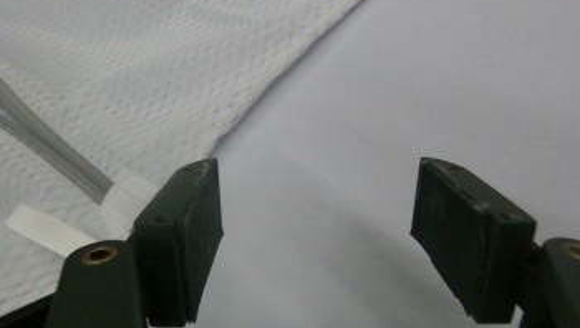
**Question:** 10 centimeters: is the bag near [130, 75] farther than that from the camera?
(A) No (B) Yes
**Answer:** B

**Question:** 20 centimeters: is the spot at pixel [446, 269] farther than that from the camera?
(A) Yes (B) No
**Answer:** B

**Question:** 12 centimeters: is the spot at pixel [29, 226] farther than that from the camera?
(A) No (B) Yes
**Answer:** B

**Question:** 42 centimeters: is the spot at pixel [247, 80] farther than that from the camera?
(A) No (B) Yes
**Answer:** A

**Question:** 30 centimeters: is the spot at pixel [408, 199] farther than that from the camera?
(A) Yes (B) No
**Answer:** B

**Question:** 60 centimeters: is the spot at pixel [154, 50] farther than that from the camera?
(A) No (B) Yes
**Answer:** A

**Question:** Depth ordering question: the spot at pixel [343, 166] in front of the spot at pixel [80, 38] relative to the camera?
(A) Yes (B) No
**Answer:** A

